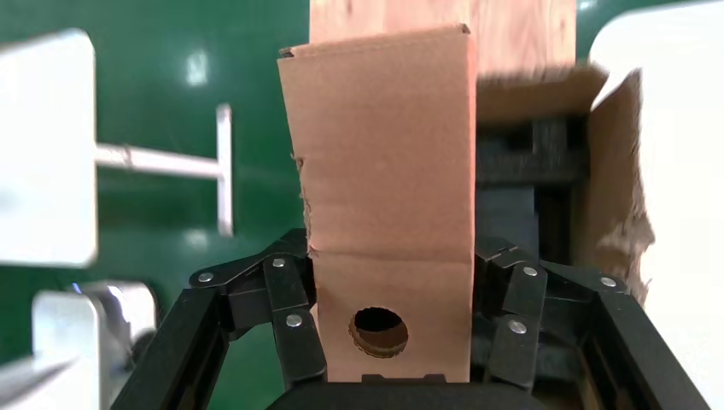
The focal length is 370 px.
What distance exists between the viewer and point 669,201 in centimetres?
43.1

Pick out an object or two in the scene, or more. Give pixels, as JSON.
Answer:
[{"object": "small box", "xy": [384, 162]}]

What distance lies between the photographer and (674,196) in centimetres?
42.9

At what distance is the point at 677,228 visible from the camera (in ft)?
1.417

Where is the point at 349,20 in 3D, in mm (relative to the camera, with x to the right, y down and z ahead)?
(-20, -280, 548)

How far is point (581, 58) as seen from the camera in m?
0.451

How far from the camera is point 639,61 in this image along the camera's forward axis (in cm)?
42.4

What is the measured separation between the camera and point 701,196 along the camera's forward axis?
0.420m

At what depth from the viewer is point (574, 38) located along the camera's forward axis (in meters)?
0.448

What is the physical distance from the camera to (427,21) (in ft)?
1.668
